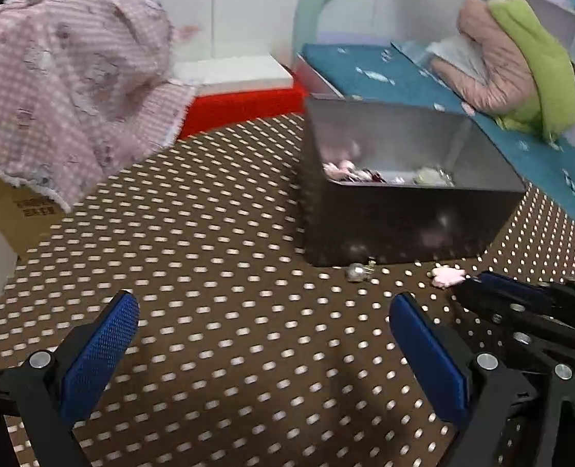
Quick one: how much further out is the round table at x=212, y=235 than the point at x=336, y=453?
0.079 m

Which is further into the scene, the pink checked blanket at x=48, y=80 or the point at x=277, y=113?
The point at x=277, y=113

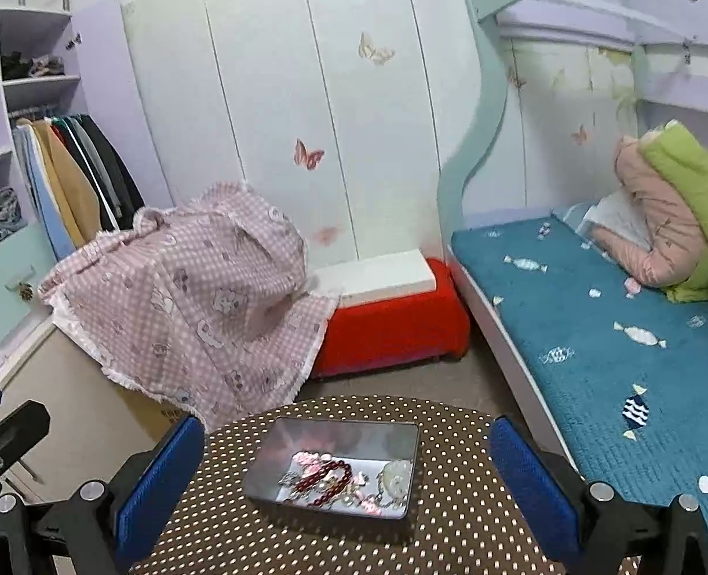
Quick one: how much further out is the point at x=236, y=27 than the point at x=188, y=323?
0.283 m

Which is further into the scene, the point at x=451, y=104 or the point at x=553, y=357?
The point at x=451, y=104

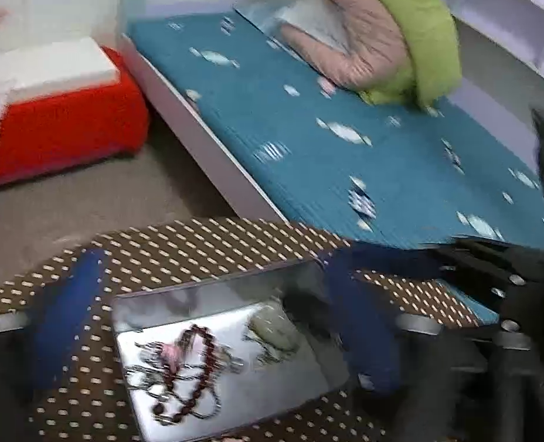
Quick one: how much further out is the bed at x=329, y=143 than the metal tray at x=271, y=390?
0.730 m

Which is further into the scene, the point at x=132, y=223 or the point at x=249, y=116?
The point at x=132, y=223

